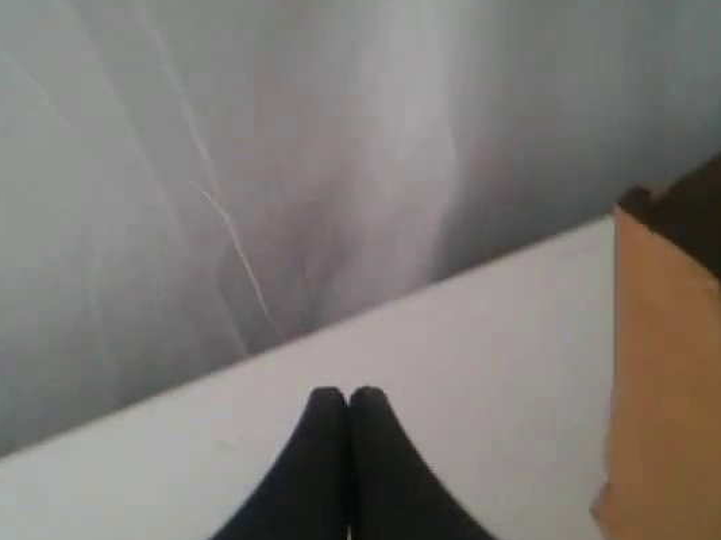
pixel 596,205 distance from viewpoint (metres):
0.703
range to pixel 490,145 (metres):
0.600
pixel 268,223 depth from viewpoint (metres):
0.570
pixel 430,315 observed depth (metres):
0.587
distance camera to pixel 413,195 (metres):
0.604
